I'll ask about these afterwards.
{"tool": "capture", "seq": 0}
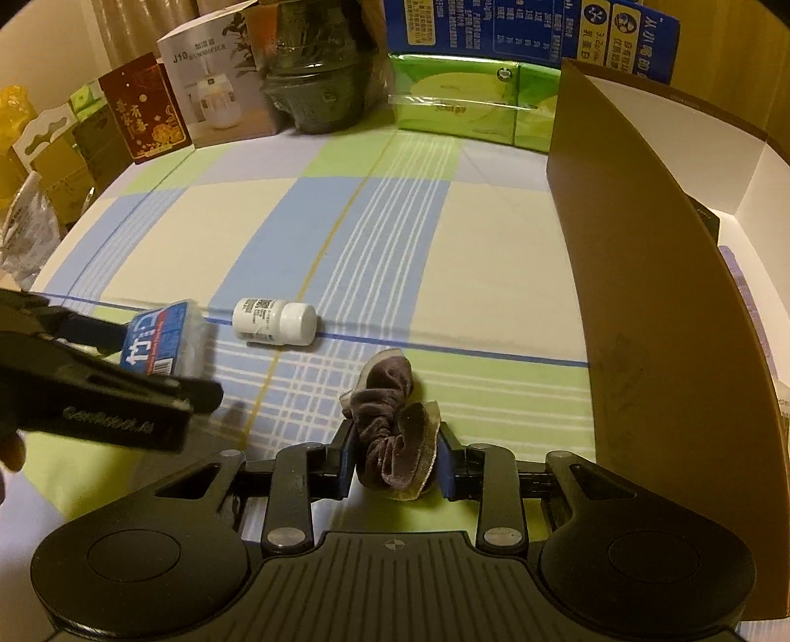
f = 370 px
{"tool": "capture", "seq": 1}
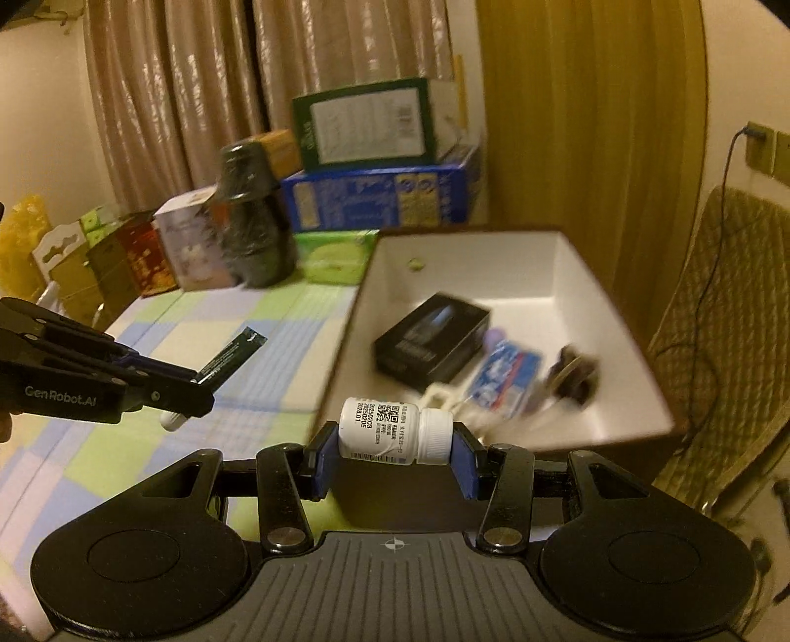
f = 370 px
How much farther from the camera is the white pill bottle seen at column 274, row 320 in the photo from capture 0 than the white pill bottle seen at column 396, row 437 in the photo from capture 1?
7.3cm.
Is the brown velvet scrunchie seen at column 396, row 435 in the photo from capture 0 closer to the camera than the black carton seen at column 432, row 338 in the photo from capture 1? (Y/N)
Y.
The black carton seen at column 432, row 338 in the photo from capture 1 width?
Approx. 9.3cm.
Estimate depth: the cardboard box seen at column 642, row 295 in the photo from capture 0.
Approx. 12.9cm.
